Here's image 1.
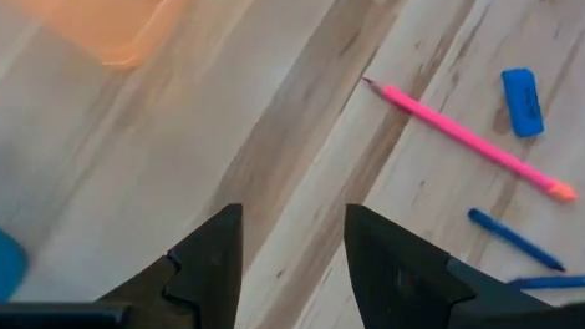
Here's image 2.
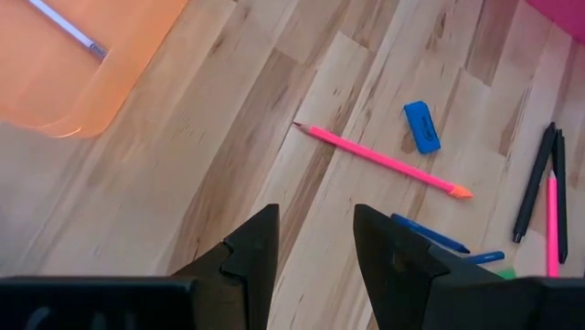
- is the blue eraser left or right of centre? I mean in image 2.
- right
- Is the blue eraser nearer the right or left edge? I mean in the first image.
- right
